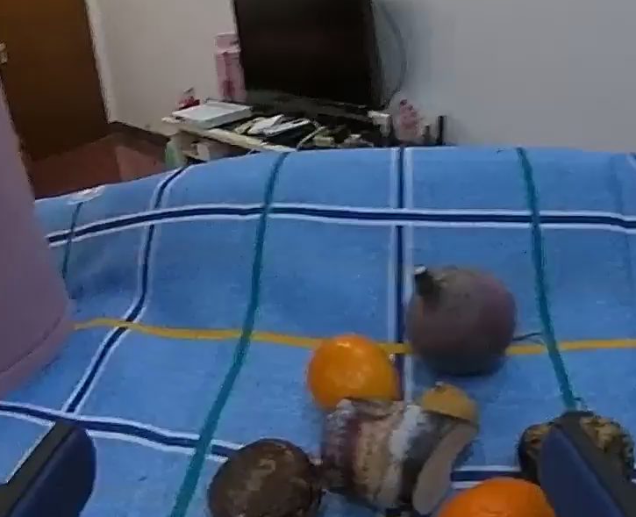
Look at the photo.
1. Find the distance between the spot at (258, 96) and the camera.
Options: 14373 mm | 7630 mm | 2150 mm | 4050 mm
2150 mm
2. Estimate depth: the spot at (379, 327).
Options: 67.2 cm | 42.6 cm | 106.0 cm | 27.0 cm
27.0 cm
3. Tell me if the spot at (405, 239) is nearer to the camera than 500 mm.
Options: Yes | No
Yes
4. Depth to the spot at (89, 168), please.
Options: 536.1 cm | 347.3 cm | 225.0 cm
347.3 cm
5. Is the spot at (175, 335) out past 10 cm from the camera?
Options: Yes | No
Yes
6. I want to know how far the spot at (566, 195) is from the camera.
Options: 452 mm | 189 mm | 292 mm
292 mm
